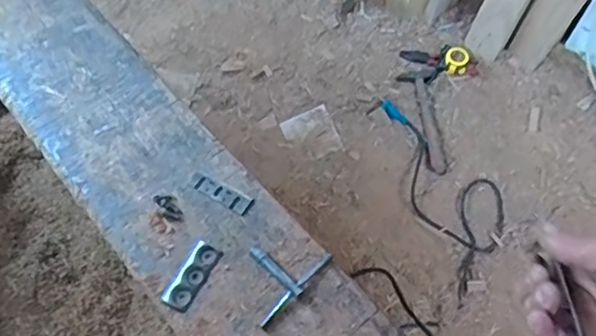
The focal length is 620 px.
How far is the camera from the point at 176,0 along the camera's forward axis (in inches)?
67.42

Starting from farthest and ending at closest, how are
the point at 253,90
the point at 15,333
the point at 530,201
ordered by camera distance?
1. the point at 253,90
2. the point at 530,201
3. the point at 15,333

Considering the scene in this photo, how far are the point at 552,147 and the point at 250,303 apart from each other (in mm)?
985

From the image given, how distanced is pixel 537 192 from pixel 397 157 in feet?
1.009

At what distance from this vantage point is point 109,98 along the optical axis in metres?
0.823

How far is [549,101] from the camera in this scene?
145.8 centimetres

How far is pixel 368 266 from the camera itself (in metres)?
1.320

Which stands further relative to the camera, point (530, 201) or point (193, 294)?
point (530, 201)

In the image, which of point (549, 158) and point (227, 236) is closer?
point (227, 236)

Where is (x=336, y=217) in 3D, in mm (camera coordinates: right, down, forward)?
(85, 109, 1369)

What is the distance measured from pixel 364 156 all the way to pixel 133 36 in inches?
28.14

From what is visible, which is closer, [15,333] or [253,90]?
[15,333]

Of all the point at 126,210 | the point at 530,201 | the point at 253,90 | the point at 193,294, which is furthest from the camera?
the point at 253,90

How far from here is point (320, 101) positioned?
1.519 meters

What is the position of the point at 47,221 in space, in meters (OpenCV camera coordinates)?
(-0.523, 0.112, 1.302)

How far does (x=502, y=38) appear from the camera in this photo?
4.815 feet

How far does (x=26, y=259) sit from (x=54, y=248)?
5.6 centimetres

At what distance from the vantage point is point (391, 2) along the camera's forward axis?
160.6cm

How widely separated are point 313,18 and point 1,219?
0.897 metres

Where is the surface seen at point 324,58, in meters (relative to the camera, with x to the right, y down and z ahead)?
(0.068, -0.277, 1.570)

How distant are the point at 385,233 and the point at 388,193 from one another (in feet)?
0.311

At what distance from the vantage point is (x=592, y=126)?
1426 millimetres

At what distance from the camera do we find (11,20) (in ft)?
3.002
